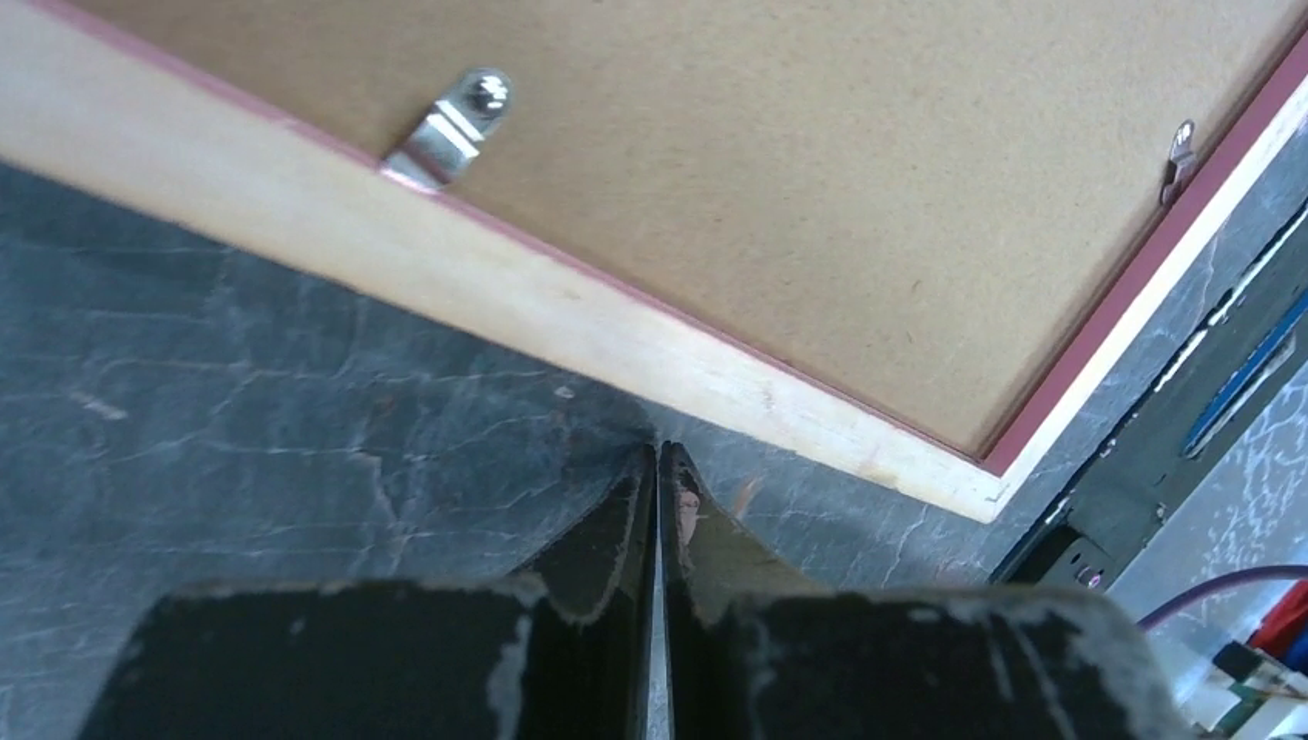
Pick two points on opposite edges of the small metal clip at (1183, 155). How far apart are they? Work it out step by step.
Real size ≈ 2.3 cm
Endpoints: (1173, 203), (1191, 120)
Size in pixels = √((1191 - 1173)² + (203 - 120)²) = 85 px
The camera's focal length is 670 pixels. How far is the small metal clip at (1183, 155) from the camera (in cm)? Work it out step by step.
Distance = focal length · real size / size in pixels = 670 · 2.3 / 85 = 18.1 cm
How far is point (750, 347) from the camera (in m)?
0.135
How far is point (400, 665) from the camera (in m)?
0.031
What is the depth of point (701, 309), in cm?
12.7
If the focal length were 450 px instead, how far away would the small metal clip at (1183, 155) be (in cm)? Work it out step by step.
Distance = focal length · real size / size in pixels = 450 · 2.3 / 85 = 12.2 cm
